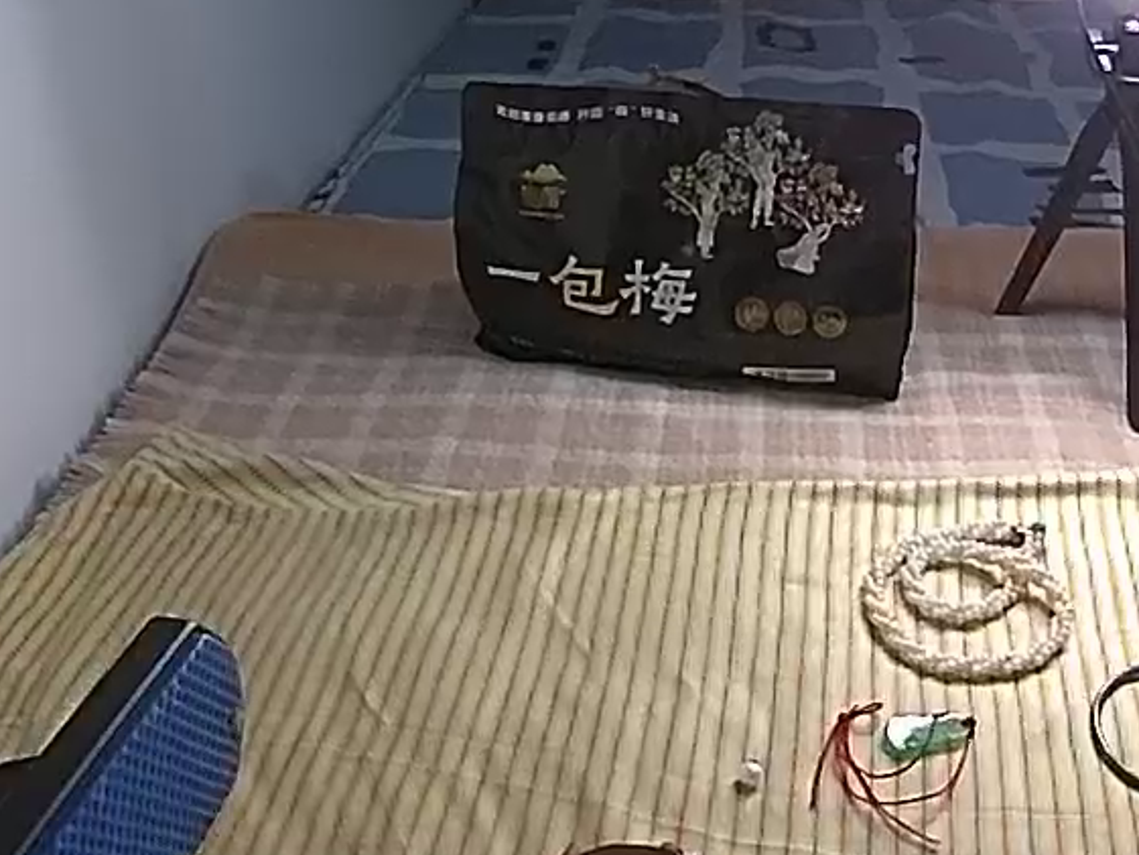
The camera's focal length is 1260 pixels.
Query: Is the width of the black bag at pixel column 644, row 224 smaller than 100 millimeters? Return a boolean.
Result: False
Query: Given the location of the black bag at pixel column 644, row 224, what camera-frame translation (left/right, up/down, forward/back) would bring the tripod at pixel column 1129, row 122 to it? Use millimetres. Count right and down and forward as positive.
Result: [-244, 51, 24]
